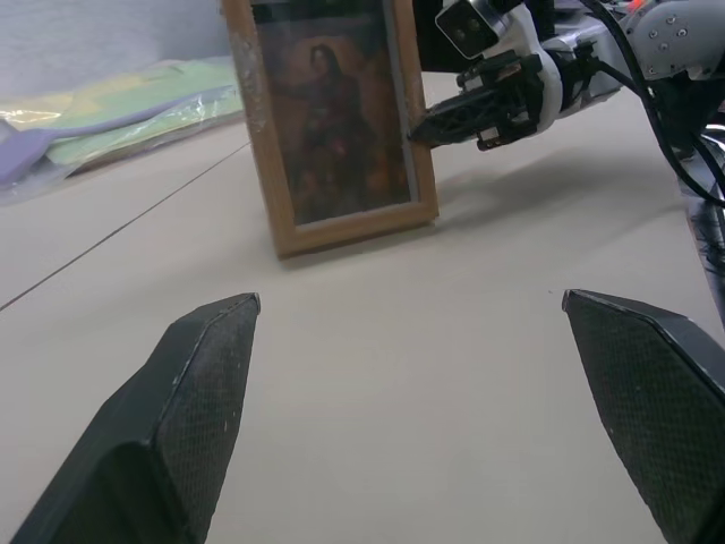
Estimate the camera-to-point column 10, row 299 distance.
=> 27.6 cm
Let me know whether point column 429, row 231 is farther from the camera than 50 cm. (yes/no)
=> No
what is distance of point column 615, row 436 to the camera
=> 8.2 cm
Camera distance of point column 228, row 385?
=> 8.0 cm
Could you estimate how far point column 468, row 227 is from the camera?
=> 32.0 cm
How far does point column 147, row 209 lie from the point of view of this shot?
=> 37.4 cm
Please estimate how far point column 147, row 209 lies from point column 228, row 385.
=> 34.2 cm
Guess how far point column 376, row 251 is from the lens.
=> 30.1 cm
